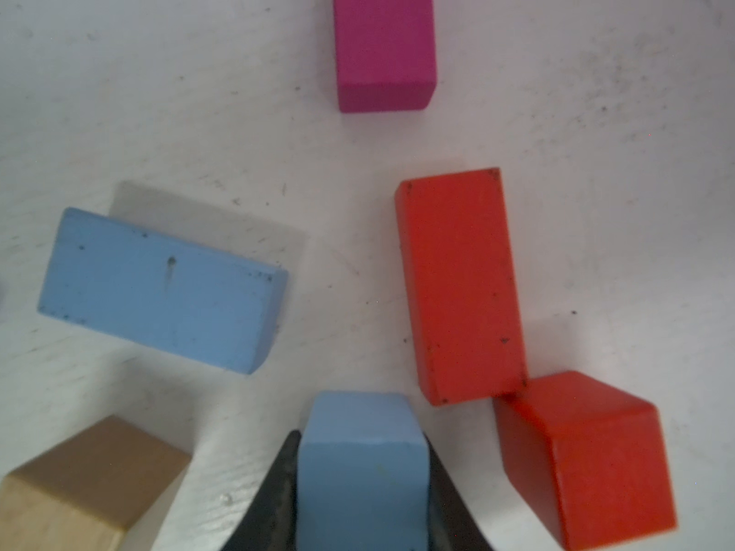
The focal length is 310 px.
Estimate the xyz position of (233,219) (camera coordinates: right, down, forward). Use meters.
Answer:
(-0.042, -0.016, 0.097)

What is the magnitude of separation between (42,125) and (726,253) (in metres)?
0.225

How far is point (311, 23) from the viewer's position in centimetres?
9.8

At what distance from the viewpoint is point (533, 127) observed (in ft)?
0.337

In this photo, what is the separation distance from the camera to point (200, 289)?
8.3 centimetres

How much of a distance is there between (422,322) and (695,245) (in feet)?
0.326

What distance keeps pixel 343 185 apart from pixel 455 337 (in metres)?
0.055

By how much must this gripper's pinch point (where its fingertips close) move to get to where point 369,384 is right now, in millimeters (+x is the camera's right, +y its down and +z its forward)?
(2, -17, 5)

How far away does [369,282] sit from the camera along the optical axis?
0.329 ft

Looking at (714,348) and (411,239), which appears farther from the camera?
(714,348)

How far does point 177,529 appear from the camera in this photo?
0.097 meters

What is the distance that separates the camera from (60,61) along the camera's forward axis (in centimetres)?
9.3

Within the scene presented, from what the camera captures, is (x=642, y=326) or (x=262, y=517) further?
(x=642, y=326)

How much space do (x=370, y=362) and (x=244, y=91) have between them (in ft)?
0.295

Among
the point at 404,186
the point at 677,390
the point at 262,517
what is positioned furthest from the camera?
the point at 677,390

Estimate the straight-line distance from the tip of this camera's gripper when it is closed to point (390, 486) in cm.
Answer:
2.5

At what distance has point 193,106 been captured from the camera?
3.75 inches

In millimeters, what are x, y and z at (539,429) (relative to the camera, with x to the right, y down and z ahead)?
(43, 36, 79)

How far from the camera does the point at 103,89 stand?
0.307 ft

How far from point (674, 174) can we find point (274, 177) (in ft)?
0.436

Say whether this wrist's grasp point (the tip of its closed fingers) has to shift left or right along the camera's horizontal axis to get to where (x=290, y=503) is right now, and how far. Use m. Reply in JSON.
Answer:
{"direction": "left", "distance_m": 0.017}

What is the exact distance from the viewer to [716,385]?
0.107m

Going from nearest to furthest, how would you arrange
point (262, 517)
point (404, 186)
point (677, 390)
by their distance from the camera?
point (262, 517) < point (404, 186) < point (677, 390)

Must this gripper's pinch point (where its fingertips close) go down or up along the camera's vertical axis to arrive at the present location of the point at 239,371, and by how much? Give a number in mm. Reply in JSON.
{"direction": "up", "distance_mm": 26}

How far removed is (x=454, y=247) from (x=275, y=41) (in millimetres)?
82

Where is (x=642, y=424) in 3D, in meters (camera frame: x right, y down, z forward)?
(0.068, 0.034, 0.078)

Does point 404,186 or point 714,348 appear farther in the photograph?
point 714,348
